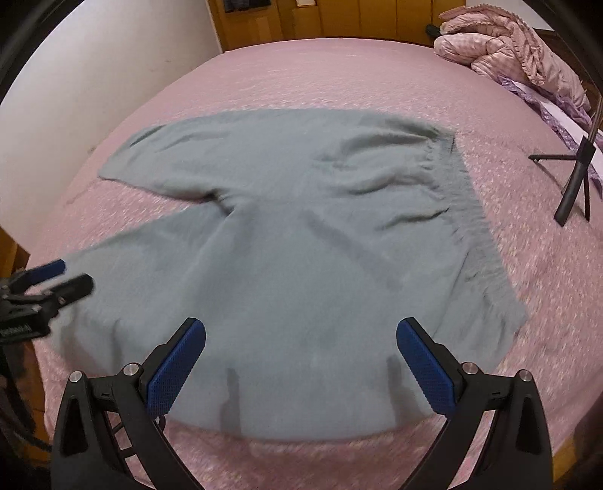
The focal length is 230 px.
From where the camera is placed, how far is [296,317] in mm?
152

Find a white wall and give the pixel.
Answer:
(94,75)

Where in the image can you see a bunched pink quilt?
[508, 49]

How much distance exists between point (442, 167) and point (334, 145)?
12.3 cm

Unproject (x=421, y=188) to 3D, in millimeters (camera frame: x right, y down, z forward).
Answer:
(117, -63, 198)

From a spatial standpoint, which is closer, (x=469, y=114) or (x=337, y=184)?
(x=337, y=184)

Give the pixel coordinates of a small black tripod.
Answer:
[576,181]

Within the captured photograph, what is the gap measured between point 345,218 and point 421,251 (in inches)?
2.72

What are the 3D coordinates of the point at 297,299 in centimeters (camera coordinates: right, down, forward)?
(-0.3, 3.2, 15.9)

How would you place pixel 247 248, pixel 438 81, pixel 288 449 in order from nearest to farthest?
pixel 288 449 < pixel 247 248 < pixel 438 81

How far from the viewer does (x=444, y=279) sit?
15.3 centimetres

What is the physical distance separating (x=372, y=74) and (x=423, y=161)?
1.122ft

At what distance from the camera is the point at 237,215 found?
0.189 metres

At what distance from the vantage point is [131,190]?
0.865 ft

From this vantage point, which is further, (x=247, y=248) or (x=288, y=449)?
(x=247, y=248)

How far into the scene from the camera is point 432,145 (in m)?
0.226

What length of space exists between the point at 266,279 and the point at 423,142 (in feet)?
0.796

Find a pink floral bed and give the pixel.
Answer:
(546, 283)

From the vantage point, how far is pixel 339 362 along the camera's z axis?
13.5 cm

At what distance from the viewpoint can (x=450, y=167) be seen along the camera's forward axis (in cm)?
20.5

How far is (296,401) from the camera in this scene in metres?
0.124
